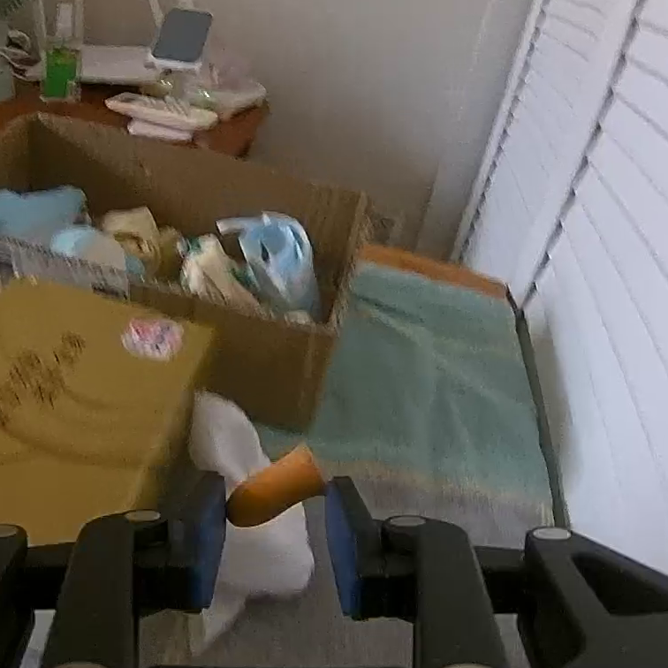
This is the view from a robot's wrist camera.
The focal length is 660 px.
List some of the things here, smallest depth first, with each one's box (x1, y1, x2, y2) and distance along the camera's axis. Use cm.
white plush toy: [189, 392, 315, 652]; 21.8 cm
smartphone: [149, 8, 213, 70]; 71.3 cm
green bottle: [41, 4, 80, 102]; 76.6 cm

